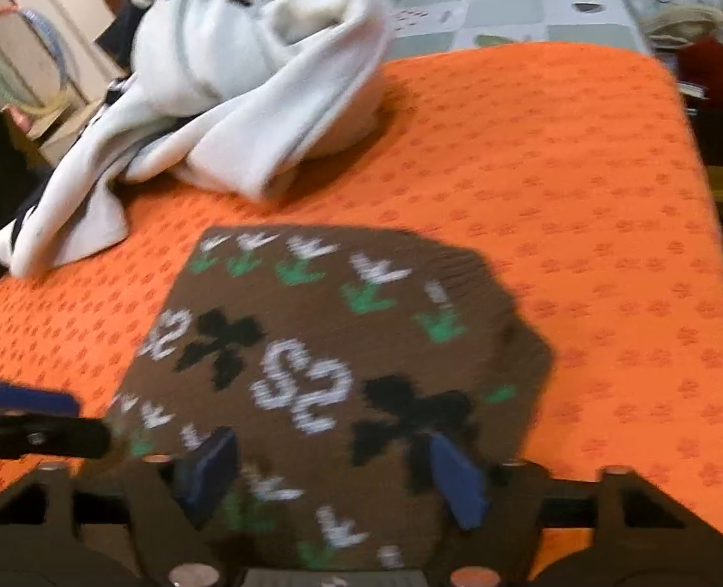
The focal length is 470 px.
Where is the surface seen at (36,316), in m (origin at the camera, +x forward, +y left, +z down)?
(0.396, 0.328, 0.020)

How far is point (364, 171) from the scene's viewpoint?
35.2 centimetres

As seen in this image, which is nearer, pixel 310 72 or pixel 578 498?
pixel 578 498

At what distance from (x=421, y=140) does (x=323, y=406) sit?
0.244 metres

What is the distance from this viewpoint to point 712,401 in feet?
0.571

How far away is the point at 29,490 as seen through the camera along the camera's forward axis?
65mm

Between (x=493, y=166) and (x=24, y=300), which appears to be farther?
(x=24, y=300)

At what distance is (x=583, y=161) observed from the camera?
0.952 ft

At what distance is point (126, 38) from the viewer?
401 mm

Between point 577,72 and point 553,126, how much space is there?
0.293 ft

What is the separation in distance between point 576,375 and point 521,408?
0.135ft

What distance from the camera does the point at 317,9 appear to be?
318 millimetres

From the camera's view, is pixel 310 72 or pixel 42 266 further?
pixel 42 266

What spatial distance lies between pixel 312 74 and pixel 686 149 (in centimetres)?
26.8

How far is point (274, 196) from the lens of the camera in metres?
0.347

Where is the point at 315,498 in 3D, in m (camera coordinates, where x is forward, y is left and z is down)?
(0.169, 0.017, 0.079)

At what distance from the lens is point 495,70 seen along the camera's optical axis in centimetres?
38.9
